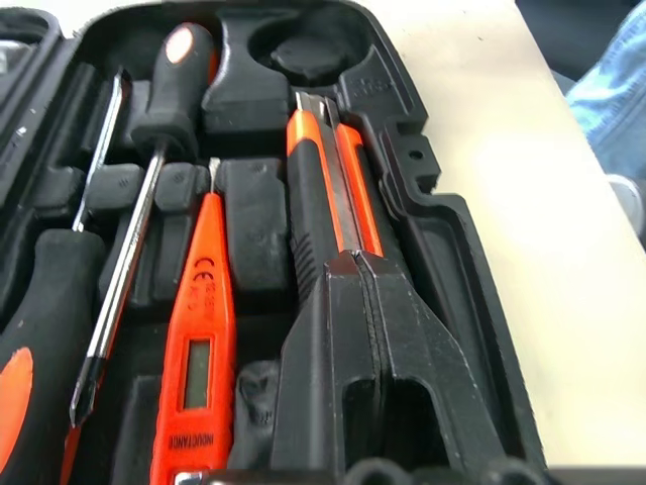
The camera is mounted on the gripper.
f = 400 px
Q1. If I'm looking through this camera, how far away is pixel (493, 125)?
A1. 18.6 cm

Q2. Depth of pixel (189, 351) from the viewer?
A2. 10.0 cm

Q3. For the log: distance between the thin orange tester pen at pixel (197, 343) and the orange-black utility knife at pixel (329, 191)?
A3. 5.9 cm

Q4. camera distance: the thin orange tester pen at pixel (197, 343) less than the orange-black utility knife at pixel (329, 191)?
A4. yes

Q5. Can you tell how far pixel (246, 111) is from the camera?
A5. 15.5 cm

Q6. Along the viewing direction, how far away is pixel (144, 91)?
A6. 17.2 cm

